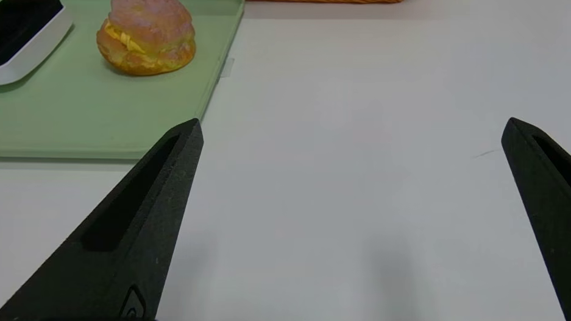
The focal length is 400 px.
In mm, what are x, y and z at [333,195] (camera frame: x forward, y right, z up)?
(241, 29, -22)

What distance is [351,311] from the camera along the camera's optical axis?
18.9cm

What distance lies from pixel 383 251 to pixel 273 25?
0.924ft

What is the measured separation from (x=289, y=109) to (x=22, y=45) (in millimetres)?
229

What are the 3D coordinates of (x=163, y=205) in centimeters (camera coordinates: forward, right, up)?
(9.1, -2.7, -1.0)

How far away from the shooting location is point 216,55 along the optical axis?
0.366m

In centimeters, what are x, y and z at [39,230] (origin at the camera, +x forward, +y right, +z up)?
(23.5, -13.8, -4.0)

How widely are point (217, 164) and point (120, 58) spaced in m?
0.143

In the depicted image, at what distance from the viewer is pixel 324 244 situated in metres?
0.217

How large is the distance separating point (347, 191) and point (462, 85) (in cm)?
15.6

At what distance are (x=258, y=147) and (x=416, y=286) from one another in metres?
0.138

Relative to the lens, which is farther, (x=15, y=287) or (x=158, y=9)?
(x=158, y=9)

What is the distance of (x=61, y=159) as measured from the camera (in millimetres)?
277

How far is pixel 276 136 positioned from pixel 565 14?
370 millimetres

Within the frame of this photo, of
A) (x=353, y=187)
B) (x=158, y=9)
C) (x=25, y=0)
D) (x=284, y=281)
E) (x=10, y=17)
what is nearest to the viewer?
(x=284, y=281)

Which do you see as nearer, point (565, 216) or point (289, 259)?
point (565, 216)

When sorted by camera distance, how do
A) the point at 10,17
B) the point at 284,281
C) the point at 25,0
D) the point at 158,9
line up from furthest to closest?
the point at 25,0 → the point at 10,17 → the point at 158,9 → the point at 284,281

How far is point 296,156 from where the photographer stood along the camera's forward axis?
0.876 feet

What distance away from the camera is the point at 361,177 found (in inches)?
9.88

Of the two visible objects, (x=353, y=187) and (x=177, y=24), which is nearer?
(x=353, y=187)

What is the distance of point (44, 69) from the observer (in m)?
0.362

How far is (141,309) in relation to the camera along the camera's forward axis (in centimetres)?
8.0

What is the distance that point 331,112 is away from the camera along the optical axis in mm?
301
